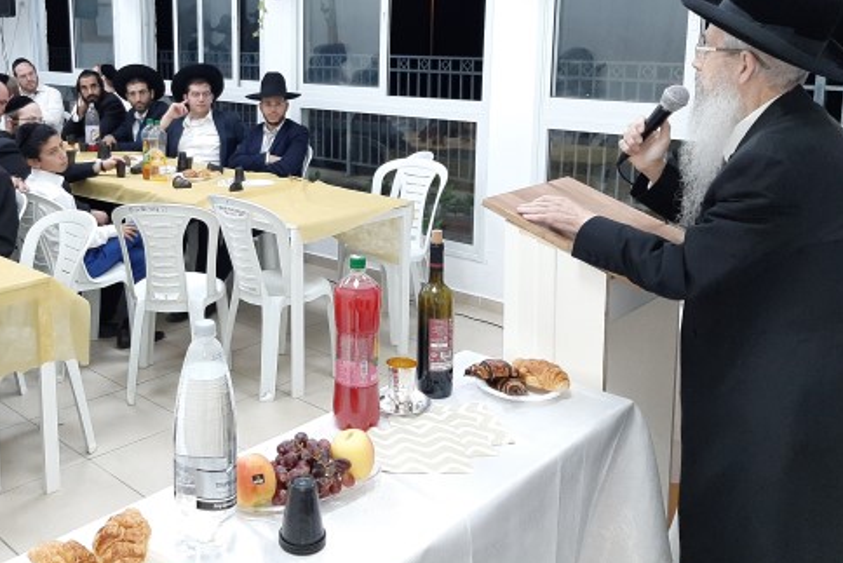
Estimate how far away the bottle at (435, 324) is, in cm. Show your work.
Endpoints: (435, 229), (435, 399)
Real span ≈ 34.8 cm
Span in the image = 399 - 229 = 170 px
Focal length ≈ 840 px
Depth = focal length · real span / span in the image = 840 · 34.8 / 170 = 172.0 cm
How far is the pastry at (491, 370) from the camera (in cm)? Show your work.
Endpoints: (464, 370), (514, 370)
Real span ≈ 10.6 cm
Span in the image = 514 - 464 = 50 px
Depth = focal length · real span / span in the image = 840 · 10.6 / 50 = 178.1 cm
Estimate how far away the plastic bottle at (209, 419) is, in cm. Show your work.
Endpoints: (205, 318), (205, 548)
Real span ≈ 33.4 cm
Span in the image = 548 - 318 = 230 px
Depth = focal length · real span / span in the image = 840 · 33.4 / 230 = 122.0 cm
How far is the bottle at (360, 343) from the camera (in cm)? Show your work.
Endpoints: (358, 255), (356, 429)
Real span ≈ 33.1 cm
Span in the image = √((358 - 356)² + (429 - 255)²) = 174 px
Depth = focal length · real span / span in the image = 840 · 33.1 / 174 = 159.8 cm
